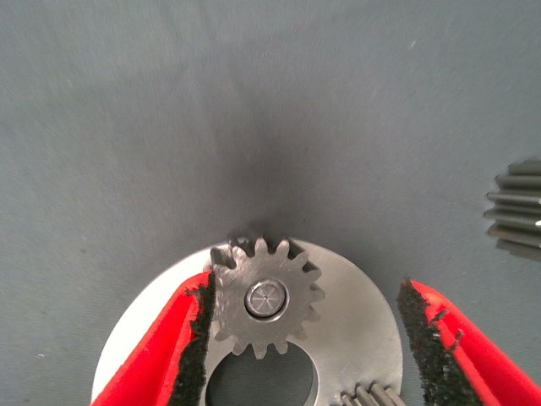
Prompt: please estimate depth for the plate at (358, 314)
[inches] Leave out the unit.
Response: 6.2

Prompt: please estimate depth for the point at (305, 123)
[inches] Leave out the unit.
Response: 5.8

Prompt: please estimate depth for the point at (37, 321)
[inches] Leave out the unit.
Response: 5.1

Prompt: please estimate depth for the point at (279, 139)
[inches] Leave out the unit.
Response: 5.7

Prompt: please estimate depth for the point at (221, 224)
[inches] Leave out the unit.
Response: 5.6

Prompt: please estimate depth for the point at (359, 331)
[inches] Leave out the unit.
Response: 6.2

